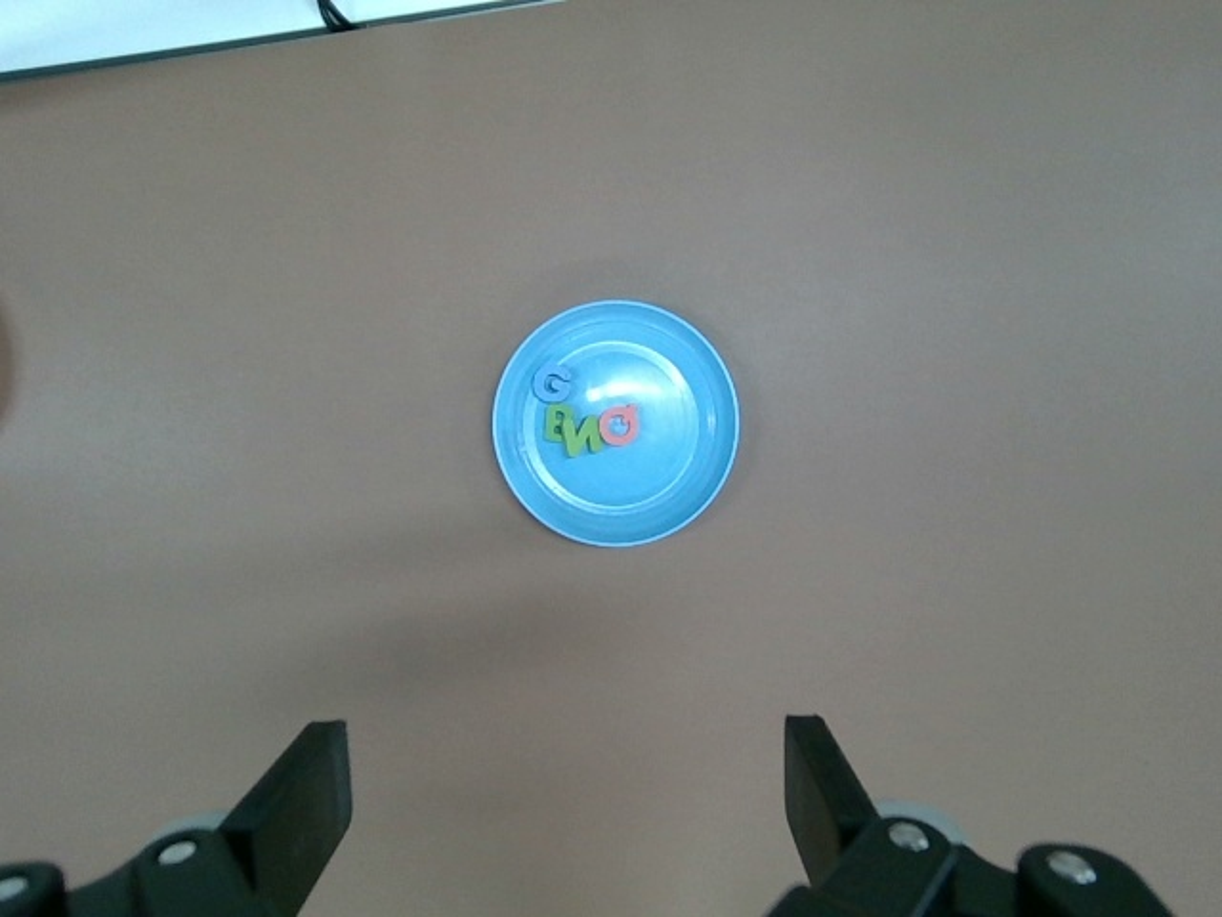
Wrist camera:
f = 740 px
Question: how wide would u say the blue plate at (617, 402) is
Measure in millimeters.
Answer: 197 millimeters

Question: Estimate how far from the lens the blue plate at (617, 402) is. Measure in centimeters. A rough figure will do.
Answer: 61 centimeters

